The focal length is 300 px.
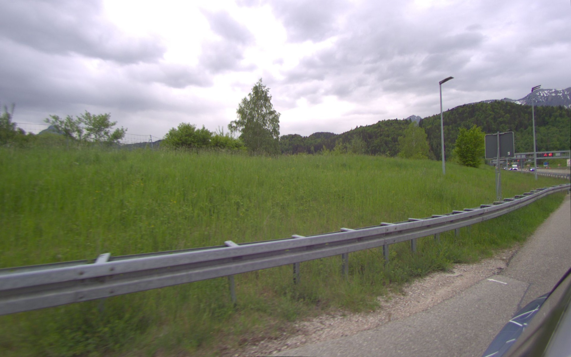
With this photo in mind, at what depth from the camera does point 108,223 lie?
5.05 meters

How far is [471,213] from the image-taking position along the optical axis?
6467 millimetres

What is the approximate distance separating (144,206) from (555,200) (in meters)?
17.1

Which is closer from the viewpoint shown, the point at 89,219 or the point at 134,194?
the point at 89,219

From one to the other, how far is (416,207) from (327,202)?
9.24 ft

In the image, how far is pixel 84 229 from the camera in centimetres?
480

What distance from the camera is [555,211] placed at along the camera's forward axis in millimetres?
11714

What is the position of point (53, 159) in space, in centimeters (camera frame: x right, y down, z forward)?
(-607, -39, 786)

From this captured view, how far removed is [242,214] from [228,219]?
15.2 inches

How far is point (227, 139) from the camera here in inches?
787

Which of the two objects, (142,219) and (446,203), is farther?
(446,203)

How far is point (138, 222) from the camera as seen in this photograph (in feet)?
16.8

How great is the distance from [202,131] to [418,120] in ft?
152

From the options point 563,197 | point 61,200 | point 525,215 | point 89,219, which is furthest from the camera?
point 563,197

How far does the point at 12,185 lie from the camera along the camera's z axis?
205 inches

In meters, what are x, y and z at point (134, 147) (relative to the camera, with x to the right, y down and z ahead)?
(-5.21, -0.96, 10.47)

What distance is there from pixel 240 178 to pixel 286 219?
2.08 meters

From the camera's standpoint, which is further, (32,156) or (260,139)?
(260,139)

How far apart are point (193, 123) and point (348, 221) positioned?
13334 mm

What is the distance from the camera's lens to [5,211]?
4.85m

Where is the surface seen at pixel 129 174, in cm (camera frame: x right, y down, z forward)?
(-356, -2, 690)

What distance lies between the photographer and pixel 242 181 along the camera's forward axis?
26.0ft

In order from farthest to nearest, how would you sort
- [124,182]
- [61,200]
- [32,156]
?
[32,156] > [124,182] > [61,200]
